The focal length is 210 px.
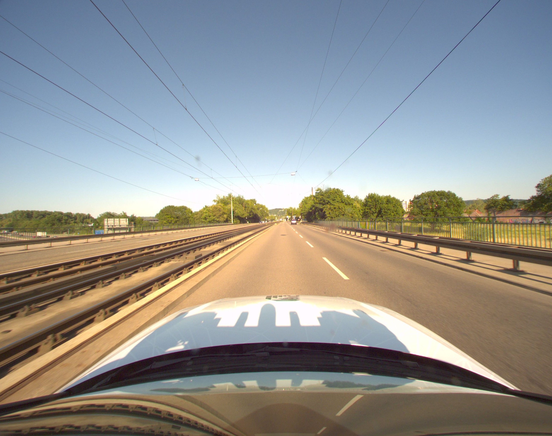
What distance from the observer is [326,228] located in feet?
96.3

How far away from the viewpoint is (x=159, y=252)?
885cm

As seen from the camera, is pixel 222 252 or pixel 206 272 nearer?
pixel 206 272

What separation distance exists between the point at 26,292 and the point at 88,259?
176 inches

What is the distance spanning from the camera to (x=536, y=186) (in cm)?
7592

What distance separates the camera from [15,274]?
18.9ft

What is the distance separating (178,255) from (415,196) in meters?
88.0

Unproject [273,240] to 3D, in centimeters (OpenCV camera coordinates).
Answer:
(-42, 167, 1463)

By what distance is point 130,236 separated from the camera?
23.1 meters

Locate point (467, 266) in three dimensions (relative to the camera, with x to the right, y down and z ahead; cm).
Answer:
(553, 144, 610)

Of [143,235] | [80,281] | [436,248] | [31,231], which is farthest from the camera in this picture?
[143,235]

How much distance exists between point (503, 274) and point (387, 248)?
503 cm

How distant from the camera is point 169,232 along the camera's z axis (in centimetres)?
2903

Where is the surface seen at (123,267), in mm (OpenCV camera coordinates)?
(-5054, 1626, 6687)

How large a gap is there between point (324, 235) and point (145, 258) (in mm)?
14334

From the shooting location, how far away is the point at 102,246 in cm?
1422

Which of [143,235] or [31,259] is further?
[143,235]

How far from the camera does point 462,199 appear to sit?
67385 mm

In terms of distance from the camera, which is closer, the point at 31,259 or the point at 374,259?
the point at 374,259

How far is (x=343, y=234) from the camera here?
1837cm

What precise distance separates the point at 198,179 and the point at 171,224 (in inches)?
488

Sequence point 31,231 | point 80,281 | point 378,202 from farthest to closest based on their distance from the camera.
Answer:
point 378,202, point 31,231, point 80,281

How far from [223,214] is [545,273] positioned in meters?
77.8
